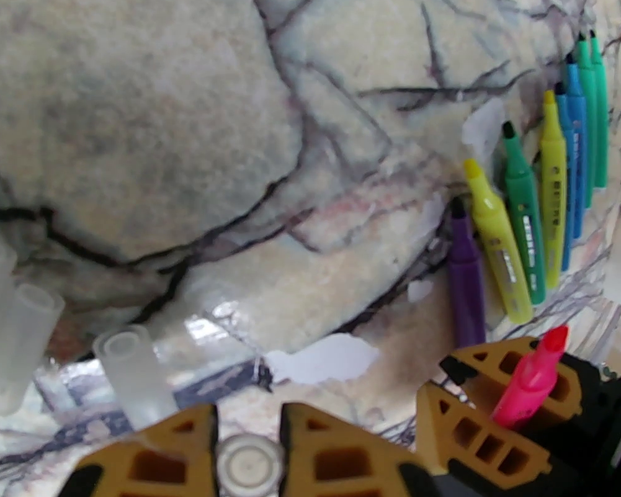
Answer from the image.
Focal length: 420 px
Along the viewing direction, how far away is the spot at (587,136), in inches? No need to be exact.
About 9 inches.
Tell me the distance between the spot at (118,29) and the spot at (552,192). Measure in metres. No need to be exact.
Approximately 0.22 metres.
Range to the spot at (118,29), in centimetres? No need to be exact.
Approximately 8 centimetres.
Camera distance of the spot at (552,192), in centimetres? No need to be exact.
That's 20 centimetres.
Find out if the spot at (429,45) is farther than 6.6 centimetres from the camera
yes
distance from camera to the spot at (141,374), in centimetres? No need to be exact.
It's about 10 centimetres away.
